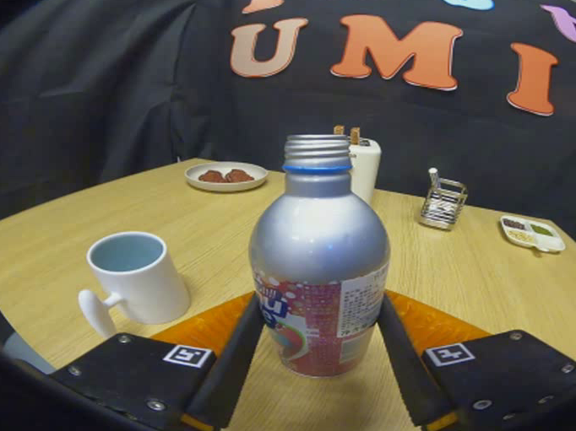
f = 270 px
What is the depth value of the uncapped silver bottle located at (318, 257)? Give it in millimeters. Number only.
103
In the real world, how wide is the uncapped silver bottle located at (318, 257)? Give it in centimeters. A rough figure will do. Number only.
6
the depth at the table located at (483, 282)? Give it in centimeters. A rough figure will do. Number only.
32
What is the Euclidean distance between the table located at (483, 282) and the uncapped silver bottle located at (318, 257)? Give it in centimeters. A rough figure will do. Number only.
36
